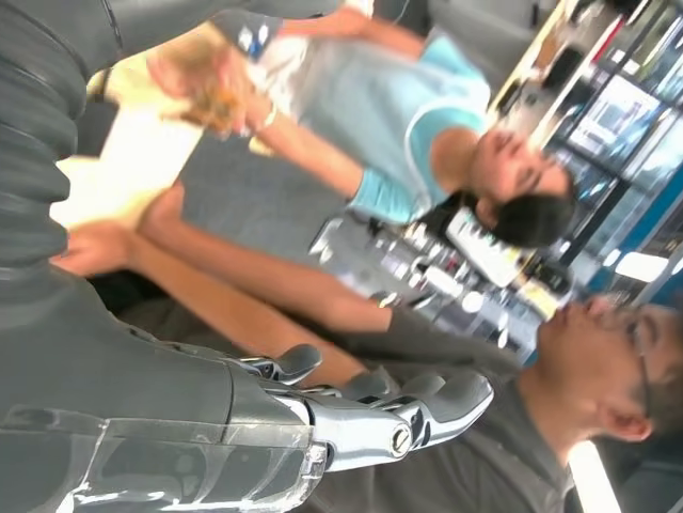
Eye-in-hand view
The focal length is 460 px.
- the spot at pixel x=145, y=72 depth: 52.0 centimetres
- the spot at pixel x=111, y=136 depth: 53.3 centimetres
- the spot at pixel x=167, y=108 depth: 57.5 centimetres
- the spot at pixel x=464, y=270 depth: 191.8 centimetres
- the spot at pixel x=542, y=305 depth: 178.4 centimetres
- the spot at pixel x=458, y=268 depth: 193.1 centimetres
